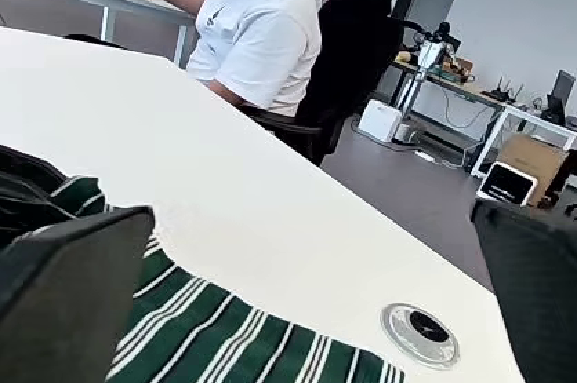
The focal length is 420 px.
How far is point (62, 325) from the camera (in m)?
0.066
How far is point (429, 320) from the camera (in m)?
0.341
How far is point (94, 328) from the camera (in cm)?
7.5
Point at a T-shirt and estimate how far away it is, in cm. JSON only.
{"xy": [258, 44], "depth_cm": 99.0}
